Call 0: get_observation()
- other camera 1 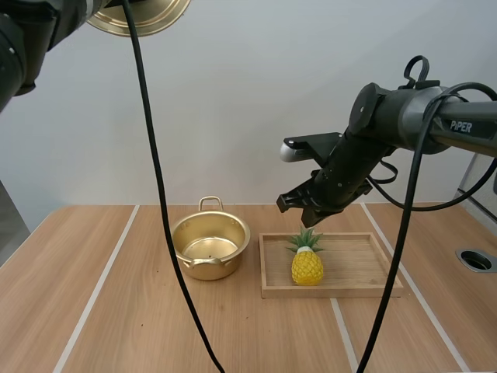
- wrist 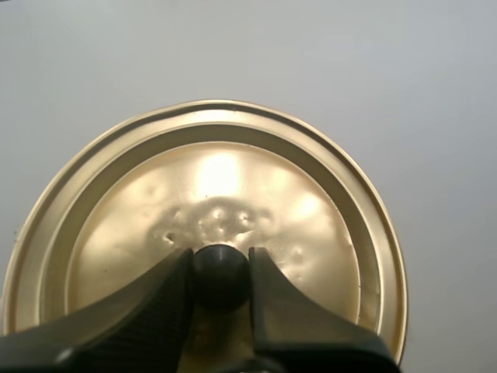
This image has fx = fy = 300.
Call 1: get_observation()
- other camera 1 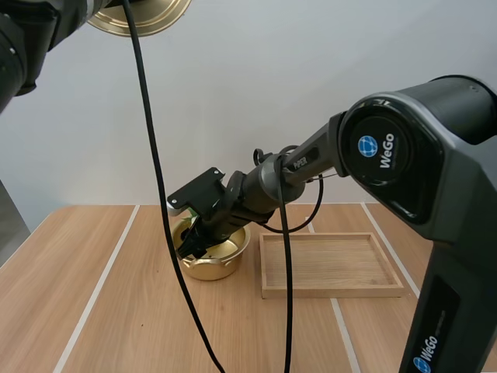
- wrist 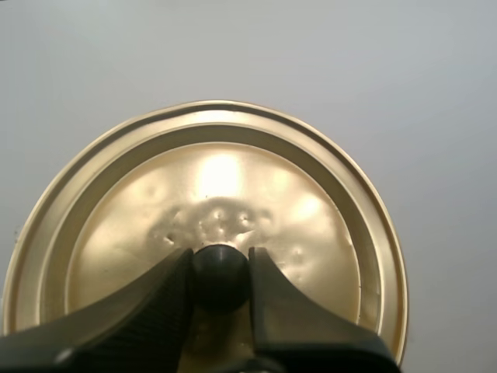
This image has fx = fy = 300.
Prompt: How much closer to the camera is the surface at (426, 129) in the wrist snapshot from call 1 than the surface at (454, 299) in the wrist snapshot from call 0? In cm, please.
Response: 4.2

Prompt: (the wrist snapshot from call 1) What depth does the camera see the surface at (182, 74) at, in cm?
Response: 23.7

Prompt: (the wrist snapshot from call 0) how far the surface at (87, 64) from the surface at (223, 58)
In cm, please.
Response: 11.7

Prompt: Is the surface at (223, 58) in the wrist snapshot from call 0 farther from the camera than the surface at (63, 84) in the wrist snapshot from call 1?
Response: yes

